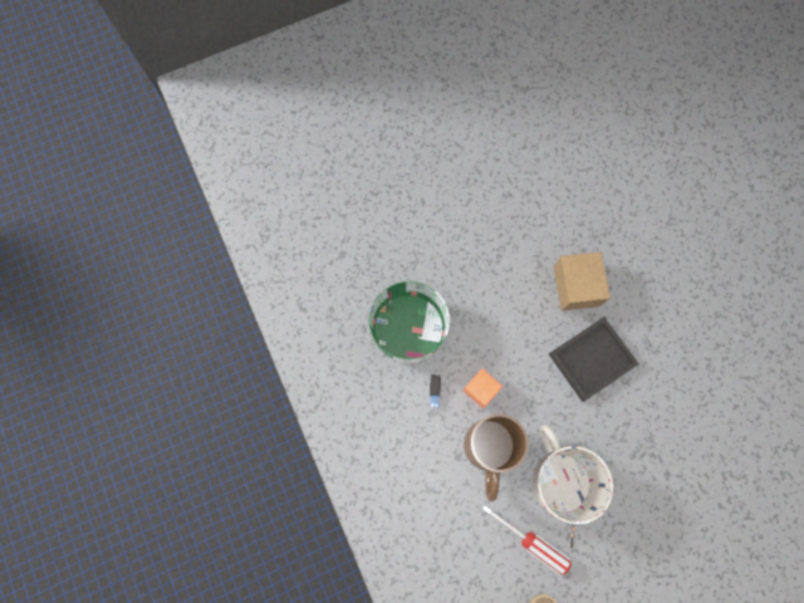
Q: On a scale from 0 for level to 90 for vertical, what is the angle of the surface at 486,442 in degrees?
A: 0
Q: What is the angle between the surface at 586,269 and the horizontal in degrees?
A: 0
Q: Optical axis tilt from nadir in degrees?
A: 14
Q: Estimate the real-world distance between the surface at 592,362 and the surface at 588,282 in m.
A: 0.113
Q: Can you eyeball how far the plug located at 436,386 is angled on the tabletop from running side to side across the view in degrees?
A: 87
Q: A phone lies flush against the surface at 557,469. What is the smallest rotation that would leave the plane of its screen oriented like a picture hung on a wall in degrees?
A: 90
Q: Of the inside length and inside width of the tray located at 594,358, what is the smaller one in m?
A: 0.068
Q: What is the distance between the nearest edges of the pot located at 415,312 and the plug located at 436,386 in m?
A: 0.023
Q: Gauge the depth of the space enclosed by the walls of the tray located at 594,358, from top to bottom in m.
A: 0.008
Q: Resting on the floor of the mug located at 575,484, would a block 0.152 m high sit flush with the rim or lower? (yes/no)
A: no
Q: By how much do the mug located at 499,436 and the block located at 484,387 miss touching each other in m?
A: 0.015
